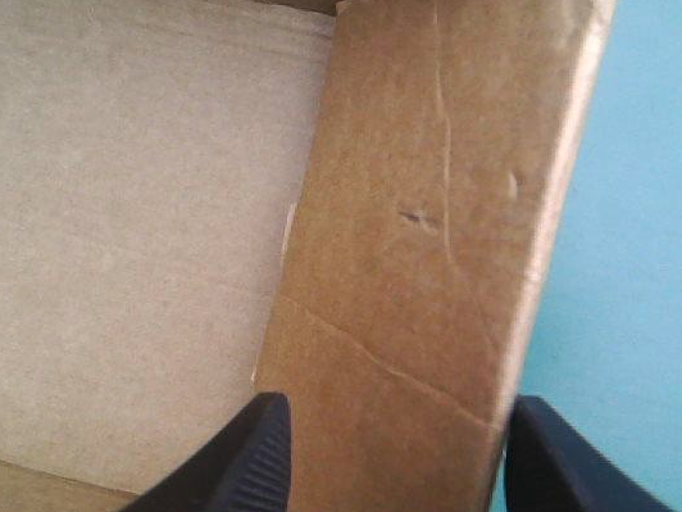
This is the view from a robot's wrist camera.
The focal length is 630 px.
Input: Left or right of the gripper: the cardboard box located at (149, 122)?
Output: Left.
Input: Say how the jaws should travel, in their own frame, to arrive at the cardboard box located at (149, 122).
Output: Left 8.5 centimetres, up 4.4 centimetres, forward 12.1 centimetres.
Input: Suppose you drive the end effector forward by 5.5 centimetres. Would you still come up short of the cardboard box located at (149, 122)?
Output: Yes.
